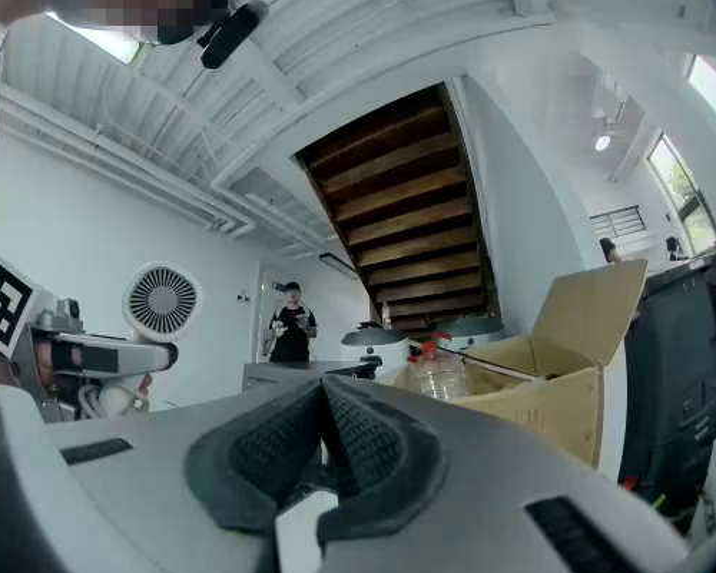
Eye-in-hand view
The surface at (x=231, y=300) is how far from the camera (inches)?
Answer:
89.5in
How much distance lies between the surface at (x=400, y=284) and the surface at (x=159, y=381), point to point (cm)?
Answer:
267.0cm
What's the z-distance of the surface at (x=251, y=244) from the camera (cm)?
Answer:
261.7cm
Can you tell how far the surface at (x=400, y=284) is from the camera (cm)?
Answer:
249.7cm
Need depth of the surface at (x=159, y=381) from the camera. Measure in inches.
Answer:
56.1in
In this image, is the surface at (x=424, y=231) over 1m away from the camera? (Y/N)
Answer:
Y
